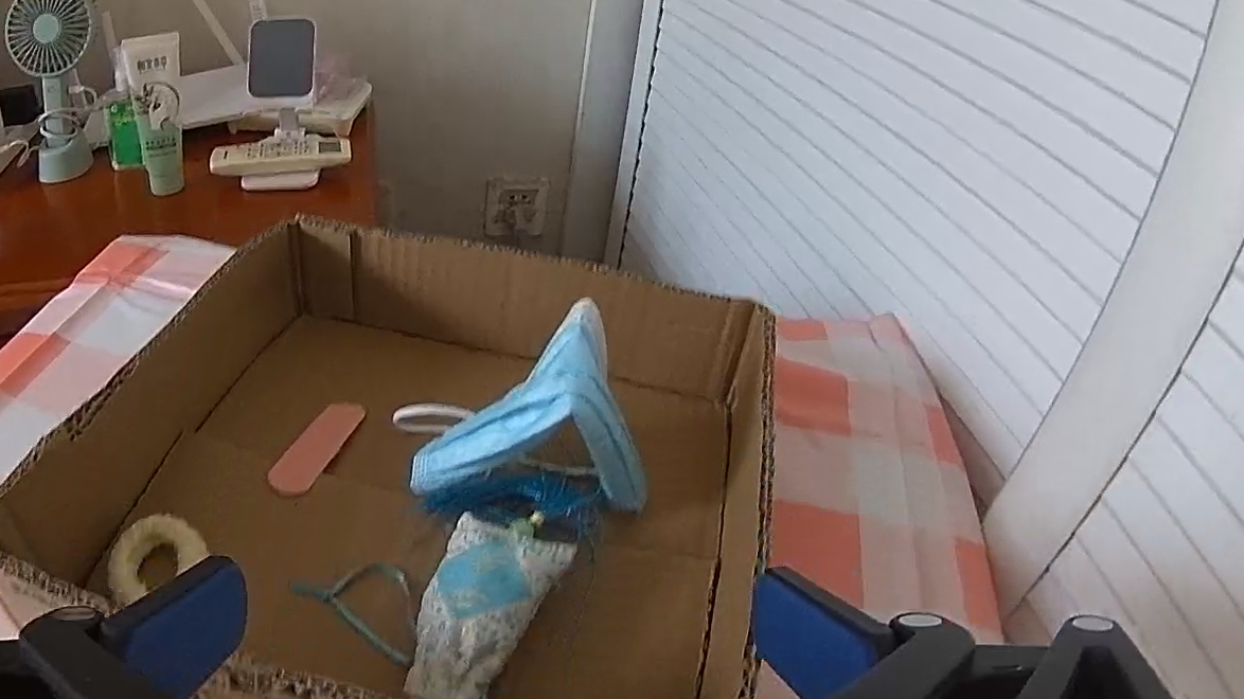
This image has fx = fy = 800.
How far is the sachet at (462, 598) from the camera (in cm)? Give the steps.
Physical size ≈ 3.9 cm
Endpoints: (430, 578), (522, 636)
Size in pixels = √((522 - 430)² + (636 - 578)²) = 109 px
Depth = focal length · physical size / size in pixels = 800 · 3.9 / 109 = 28.6 cm
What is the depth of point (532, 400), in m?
0.280
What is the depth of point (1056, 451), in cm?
31.4
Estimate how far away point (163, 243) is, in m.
0.516
